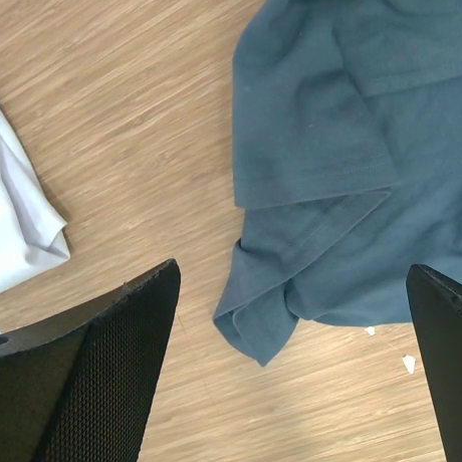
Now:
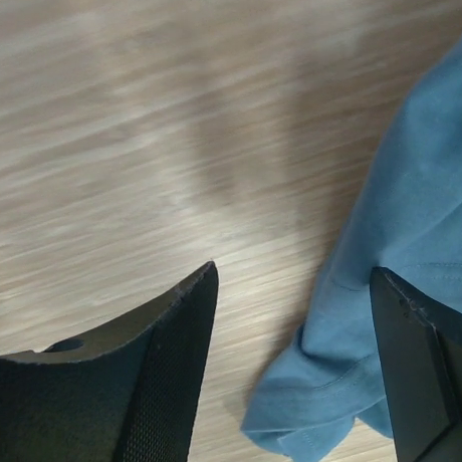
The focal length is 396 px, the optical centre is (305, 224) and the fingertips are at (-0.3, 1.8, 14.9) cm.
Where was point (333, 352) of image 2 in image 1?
[260, 247]
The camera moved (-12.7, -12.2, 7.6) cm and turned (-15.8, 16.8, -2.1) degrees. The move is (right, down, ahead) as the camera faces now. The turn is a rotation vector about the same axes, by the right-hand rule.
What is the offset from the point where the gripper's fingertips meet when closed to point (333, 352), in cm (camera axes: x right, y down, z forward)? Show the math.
Same point in image 1: (260, 247)
Lens distortion: small
With the camera's turn undone = (260, 247) rotated by (15.8, -16.8, 2.1) degrees = (132, 129)
Parallax in y = 129 - 352 = -223 px
Pixels from centre = 129 - 224 = -95 px
Depth = (focal length * move down - pixels from centre * move ahead) / parallax = (396 * (-12.2) - (-95) * 7.6) / (-223) = (-4831.2 - (-722)) / (-223) = -4109.2 / (-223) = 18.4 cm
Right of the camera = (x - centre x) * depth / focal length = (333 - 305) * 18.4 / 396 = 1.3 cm
Down from the camera = (y - centre y) * depth / focal length = (352 - 224) * 18.4 / 396 = 5.9 cm
From the fingertips = (right, down, depth) - fingertips = (1.3, 5.9, 18.4) - (-0.3, 1.8, 14.9) = (1.6, 4.1, 3.5) cm
Is that point where the fingertips would close? no
